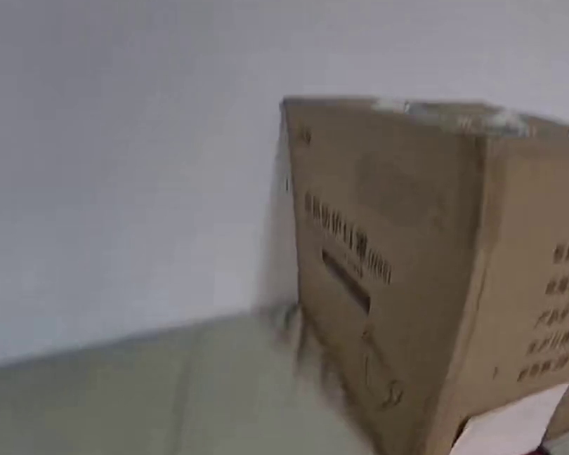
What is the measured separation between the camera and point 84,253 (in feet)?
2.741

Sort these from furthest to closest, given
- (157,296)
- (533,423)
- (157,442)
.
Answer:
(157,296)
(157,442)
(533,423)

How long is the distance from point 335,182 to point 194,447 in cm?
51.4

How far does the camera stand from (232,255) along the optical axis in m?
0.952

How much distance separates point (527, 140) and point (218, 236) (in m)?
0.707

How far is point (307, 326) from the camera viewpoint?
0.926 m

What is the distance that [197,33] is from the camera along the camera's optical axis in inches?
30.61

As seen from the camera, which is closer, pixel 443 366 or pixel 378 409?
pixel 443 366

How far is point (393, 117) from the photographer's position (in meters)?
0.478

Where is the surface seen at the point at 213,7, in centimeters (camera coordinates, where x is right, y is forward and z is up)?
(-12.3, 76.9, 47.0)

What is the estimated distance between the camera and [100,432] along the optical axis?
611mm

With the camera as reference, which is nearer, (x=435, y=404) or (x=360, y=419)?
(x=435, y=404)

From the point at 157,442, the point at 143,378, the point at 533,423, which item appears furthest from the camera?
the point at 143,378

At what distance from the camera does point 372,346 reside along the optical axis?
0.612 m

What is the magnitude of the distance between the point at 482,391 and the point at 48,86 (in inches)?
36.19

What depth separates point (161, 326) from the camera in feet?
3.097

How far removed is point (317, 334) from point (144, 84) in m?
0.662

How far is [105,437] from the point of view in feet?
1.968

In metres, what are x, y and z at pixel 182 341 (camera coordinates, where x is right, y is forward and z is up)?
(-0.238, 0.888, -0.265)

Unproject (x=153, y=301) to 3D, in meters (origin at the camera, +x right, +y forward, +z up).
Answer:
(-0.317, 0.919, -0.173)

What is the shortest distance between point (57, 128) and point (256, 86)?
1.394ft

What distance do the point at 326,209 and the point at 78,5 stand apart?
64.5 cm

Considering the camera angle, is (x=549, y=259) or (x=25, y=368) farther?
(x=25, y=368)
